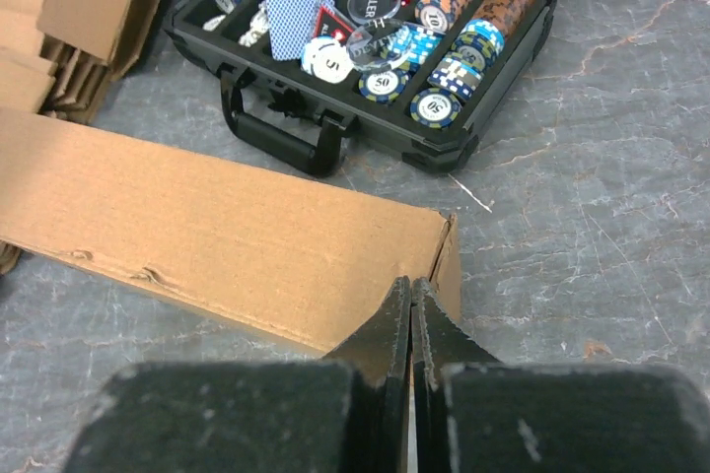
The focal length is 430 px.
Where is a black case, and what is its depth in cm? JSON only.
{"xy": [437, 150], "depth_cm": 32.8}
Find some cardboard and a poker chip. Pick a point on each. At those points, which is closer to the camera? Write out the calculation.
Cardboard: at (268, 248), depth ~ 16.3 cm
Poker chip: at (434, 105), depth ~ 34.9 cm
Depths: 16.3 < 34.9
Closer to the camera: cardboard
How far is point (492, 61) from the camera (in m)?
0.36
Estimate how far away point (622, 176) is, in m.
0.36
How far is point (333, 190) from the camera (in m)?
0.17
